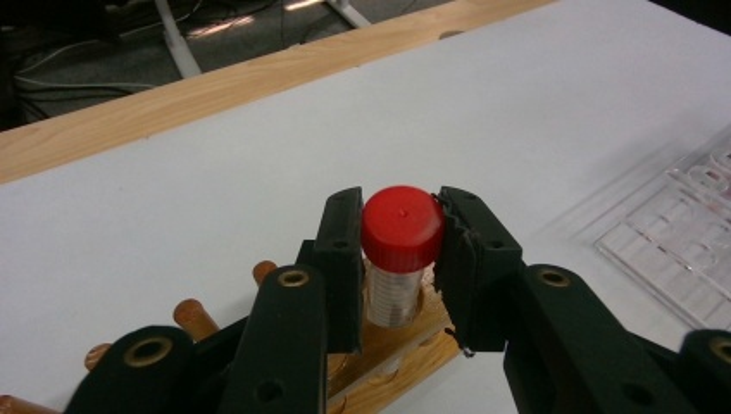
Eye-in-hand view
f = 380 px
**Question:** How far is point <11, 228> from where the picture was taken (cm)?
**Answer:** 24.1 centimeters

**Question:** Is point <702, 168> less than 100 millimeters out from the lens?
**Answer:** No

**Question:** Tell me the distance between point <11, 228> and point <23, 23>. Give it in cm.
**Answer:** 174.0 centimeters

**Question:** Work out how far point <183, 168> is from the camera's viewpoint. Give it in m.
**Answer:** 0.278 meters

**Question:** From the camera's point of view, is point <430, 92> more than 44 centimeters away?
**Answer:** No

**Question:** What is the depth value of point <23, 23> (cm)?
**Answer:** 141.5 centimeters

